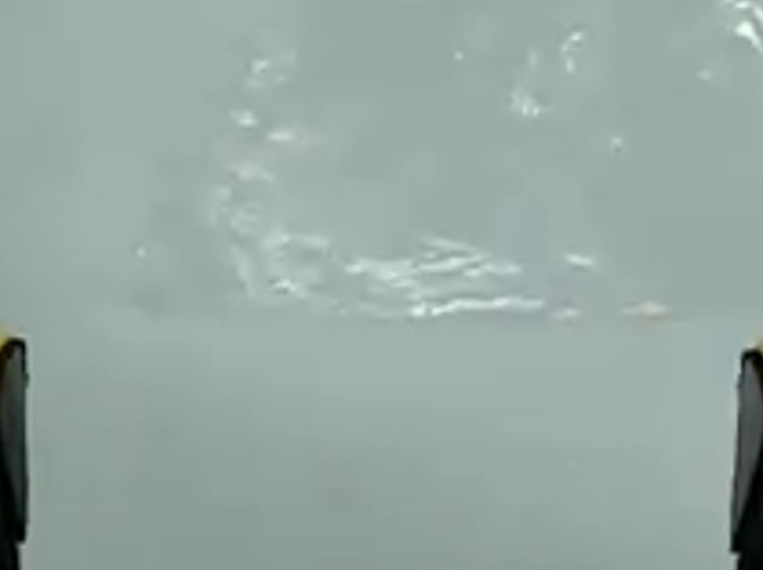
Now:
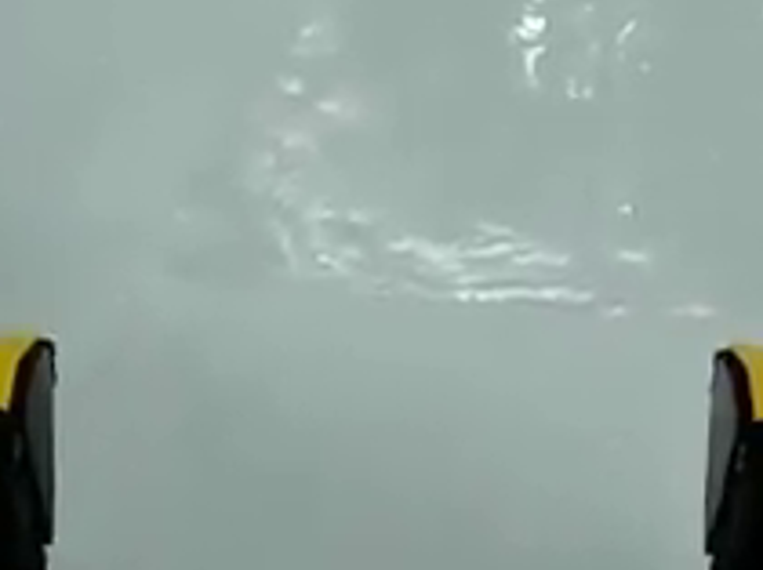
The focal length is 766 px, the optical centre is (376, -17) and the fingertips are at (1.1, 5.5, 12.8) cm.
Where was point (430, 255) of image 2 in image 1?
[384, 274]
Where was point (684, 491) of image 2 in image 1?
[695, 496]
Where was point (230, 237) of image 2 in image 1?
[190, 268]
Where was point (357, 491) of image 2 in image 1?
[324, 507]
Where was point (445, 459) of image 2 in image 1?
[407, 471]
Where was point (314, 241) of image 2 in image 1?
[272, 267]
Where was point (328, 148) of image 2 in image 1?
[283, 177]
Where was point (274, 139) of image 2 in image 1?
[230, 171]
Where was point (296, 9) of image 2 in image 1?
[248, 43]
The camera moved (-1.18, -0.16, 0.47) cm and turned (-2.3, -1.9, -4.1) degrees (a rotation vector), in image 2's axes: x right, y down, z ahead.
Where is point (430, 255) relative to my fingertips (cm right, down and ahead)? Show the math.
Same point in image 1: (384, 274)
Lens distortion: too large to triangulate
Depth: about 21.3 cm
Right of the camera: about 1.6 cm
Down from the camera: about 8.0 cm
From the fingertips = (right, down, depth) - fingertips = (1.6, 8.0, 21.3) - (1.1, 5.5, 12.8) = (0.5, 2.5, 8.5) cm
Between the fingers? no
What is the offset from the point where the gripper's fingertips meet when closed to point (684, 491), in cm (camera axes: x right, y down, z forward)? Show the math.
Same point in image 1: (695, 496)
Lens distortion: too large to triangulate
Depth: about 13.8 cm
Right of the camera: about 7.2 cm
Down from the camera: about 11.8 cm
From the fingertips = (right, down, depth) - fingertips = (7.2, 11.8, 13.8) - (1.1, 5.5, 12.8) = (6.1, 6.3, 1.0) cm
Between the fingers? no
